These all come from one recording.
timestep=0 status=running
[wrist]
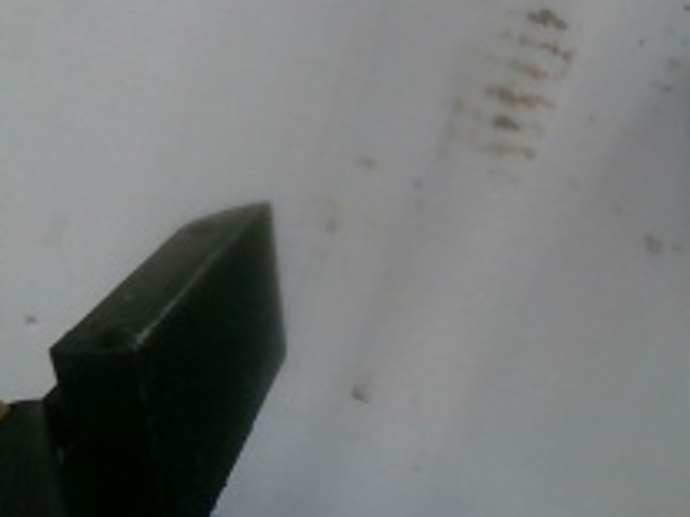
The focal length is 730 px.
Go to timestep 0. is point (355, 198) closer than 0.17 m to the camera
no
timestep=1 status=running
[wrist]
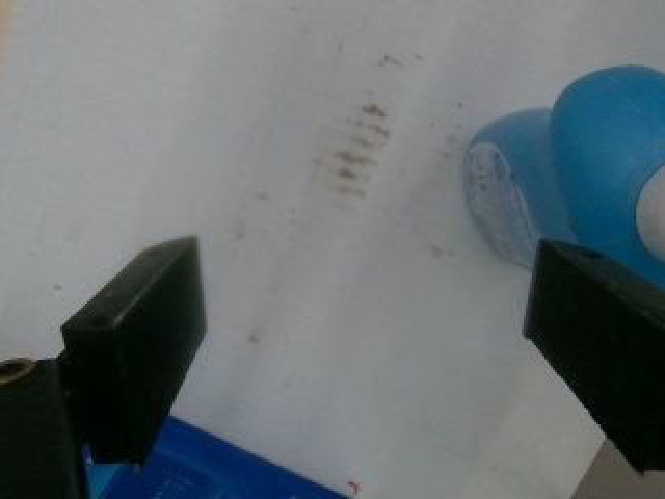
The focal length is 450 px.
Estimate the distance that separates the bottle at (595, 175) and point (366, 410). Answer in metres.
about 0.240 m
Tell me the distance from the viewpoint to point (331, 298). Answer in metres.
about 0.319 m
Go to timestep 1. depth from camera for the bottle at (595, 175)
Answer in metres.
about 0.142 m
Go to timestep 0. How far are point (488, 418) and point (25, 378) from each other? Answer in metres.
about 0.215 m
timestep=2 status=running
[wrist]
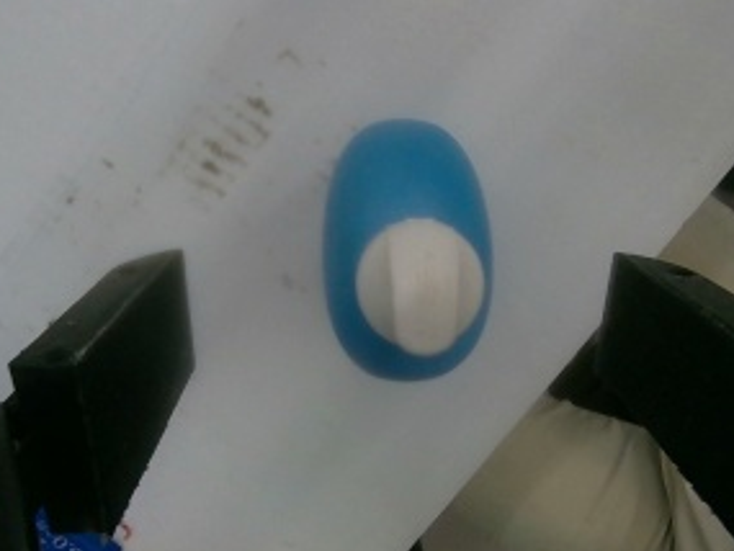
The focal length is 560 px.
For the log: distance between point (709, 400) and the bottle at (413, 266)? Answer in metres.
about 0.070 m
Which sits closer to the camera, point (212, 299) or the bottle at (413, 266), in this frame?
the bottle at (413, 266)
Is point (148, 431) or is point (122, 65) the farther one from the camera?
point (122, 65)
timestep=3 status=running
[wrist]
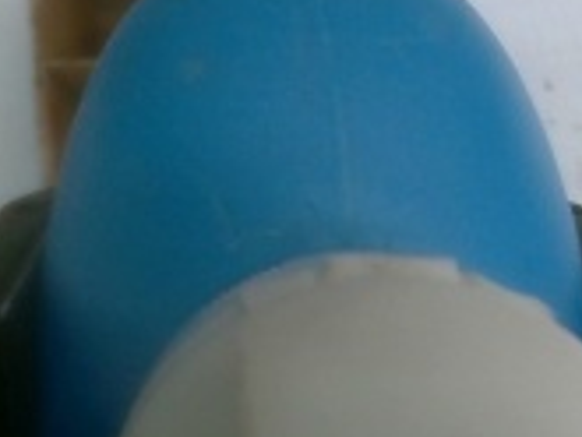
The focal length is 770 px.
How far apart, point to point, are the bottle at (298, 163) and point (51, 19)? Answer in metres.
about 0.287 m
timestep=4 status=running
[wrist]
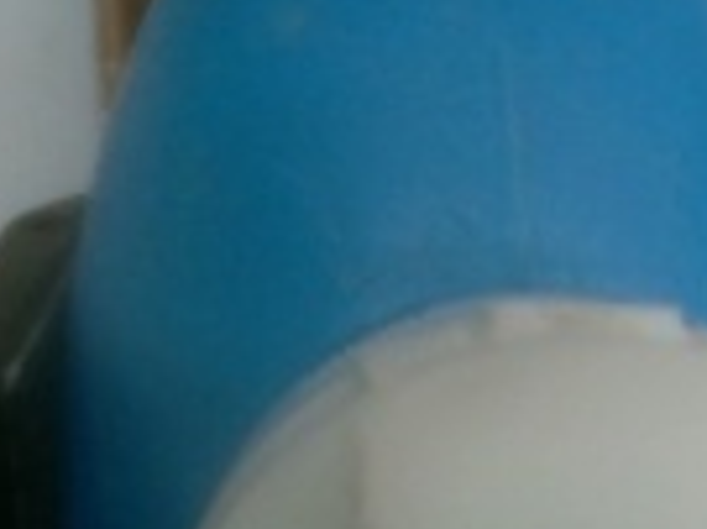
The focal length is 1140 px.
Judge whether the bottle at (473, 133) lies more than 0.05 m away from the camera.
yes
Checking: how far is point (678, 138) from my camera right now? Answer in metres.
about 0.077 m
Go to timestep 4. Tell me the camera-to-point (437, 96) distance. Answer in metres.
about 0.075 m
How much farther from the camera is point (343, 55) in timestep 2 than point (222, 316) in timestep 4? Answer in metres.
0.245 m
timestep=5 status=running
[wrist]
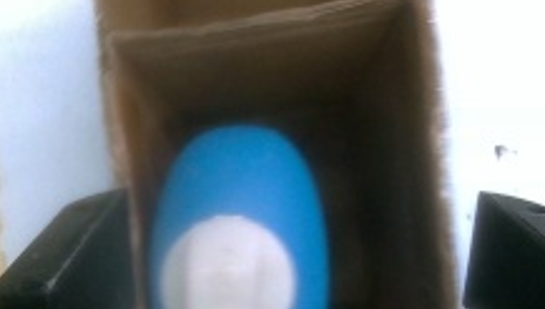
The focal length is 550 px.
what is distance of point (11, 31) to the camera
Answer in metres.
about 0.349 m
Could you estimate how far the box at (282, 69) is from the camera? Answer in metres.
about 0.224 m
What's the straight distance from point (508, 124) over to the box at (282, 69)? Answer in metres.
about 0.171 m
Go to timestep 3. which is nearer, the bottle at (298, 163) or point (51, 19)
the bottle at (298, 163)
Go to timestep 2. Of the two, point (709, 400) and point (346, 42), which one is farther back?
point (346, 42)
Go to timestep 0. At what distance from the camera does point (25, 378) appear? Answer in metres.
about 0.367 m
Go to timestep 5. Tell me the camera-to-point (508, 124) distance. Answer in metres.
about 0.329 m
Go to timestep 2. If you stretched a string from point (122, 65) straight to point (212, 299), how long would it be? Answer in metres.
about 0.145 m
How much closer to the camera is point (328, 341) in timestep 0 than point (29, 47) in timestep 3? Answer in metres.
0.149 m
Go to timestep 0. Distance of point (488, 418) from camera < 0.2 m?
no
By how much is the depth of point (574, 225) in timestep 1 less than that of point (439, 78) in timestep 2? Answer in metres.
0.169 m
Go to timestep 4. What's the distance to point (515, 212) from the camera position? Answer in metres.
about 0.071 m
